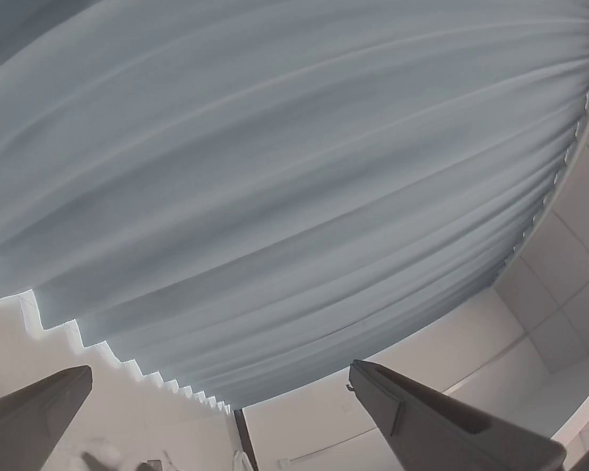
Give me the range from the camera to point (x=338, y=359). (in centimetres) about 208.0 cm
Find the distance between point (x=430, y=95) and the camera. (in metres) about 0.623 m
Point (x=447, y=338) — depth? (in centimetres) about 253.3 cm
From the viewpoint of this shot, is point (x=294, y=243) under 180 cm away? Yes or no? yes
